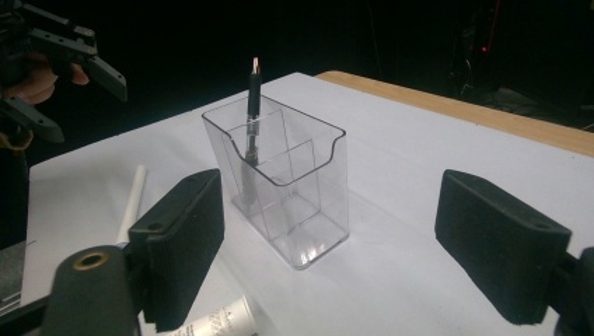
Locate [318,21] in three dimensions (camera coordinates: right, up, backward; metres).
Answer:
(0.093, 0.632, -1.309)

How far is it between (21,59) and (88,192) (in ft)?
0.524

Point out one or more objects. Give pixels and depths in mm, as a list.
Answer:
- holder (287, 189): 196 mm

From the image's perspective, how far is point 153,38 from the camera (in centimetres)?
94.6

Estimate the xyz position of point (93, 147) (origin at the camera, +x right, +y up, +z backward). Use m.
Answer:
(-0.324, 0.032, -0.480)

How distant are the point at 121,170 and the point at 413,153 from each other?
0.383 metres

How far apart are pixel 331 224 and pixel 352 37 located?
138.8cm

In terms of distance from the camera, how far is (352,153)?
378 millimetres

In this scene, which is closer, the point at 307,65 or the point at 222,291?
the point at 222,291

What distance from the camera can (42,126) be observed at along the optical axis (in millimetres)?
237

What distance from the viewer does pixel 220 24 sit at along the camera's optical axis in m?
1.056

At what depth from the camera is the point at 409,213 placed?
0.281 metres

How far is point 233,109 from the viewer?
0.952 feet

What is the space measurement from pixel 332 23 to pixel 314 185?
1328mm

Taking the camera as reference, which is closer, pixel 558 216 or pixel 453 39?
pixel 558 216

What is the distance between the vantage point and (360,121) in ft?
1.475

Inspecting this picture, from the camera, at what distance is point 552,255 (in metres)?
0.061

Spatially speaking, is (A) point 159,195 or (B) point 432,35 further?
(B) point 432,35
